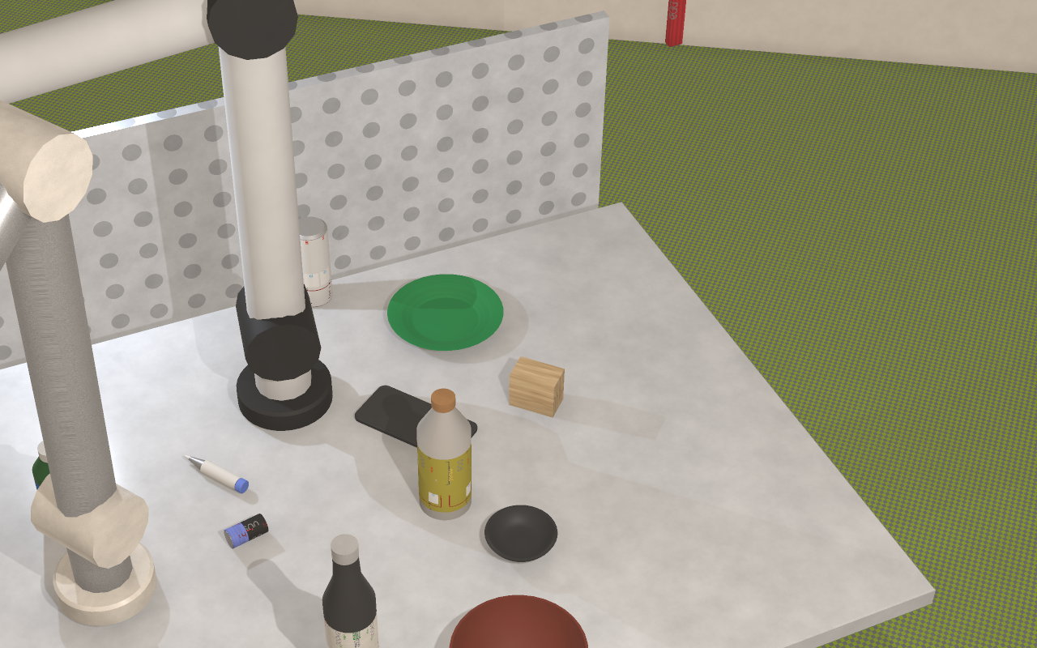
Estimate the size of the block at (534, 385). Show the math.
Actual span ≈ 7.5 cm
Edge pixels: (510, 379), (563, 394)
Span in pixels = √((563 - 510)² + (394 - 379)²) = 55 px
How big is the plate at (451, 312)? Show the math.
Actual span ≈ 16.7 cm
Edge pixels: (387, 312), (502, 312)
Span in pixels = 502 - 387 = 115 px
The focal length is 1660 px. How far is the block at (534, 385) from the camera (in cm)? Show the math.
Depth = focal length × actual span / span in pixels = 1660 × 7.5 / 55 = 226.4 cm
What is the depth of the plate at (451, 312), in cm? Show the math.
Depth = focal length × actual span / span in pixels = 1660 × 16.7 / 115 = 241.1 cm
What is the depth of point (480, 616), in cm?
195.8
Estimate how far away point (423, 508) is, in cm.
214.0
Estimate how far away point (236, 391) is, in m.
2.26
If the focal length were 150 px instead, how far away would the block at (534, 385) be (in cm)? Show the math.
Depth = focal length × actual span / span in pixels = 150 × 7.5 / 55 = 20.5 cm
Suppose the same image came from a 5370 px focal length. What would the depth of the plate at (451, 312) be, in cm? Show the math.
Depth = focal length × actual span / span in pixels = 5370 × 16.7 / 115 = 779.8 cm
